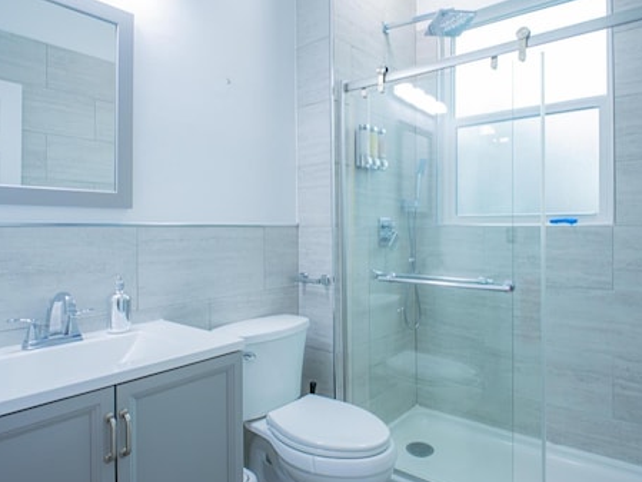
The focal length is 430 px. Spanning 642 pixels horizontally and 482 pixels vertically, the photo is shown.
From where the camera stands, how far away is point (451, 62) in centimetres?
188

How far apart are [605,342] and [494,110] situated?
1.22m

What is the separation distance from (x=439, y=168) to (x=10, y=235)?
5.73ft

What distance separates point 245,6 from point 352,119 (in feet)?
2.32

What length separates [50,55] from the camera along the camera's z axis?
138cm

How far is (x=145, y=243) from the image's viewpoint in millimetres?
1588

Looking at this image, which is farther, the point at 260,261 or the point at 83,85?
the point at 260,261

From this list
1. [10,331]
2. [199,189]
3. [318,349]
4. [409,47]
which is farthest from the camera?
[409,47]

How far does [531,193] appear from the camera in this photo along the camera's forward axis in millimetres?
1814

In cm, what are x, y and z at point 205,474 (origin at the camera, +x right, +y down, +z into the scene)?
(-33, 67, 126)

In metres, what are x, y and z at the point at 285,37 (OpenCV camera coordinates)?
(-0.18, -1.02, 2.15)

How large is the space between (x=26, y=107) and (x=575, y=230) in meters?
2.31

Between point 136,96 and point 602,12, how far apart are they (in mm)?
2240

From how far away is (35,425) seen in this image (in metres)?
0.94

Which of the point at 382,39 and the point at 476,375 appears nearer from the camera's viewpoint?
the point at 476,375

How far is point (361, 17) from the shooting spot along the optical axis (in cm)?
224

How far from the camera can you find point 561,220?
84.2 inches

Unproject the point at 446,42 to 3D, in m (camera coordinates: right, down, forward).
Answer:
(0.77, -1.22, 2.60)

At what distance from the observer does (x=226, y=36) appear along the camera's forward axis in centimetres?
188

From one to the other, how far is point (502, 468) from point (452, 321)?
2.11 ft

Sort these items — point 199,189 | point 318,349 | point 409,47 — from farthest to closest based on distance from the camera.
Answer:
point 409,47 > point 318,349 > point 199,189

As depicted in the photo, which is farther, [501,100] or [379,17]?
[379,17]

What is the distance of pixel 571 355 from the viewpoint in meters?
2.12
